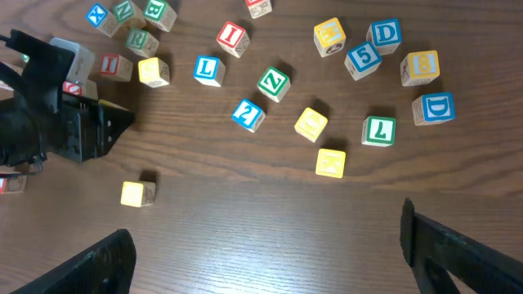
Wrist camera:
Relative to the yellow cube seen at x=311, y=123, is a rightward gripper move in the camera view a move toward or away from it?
toward
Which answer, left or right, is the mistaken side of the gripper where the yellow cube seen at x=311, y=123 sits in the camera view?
left
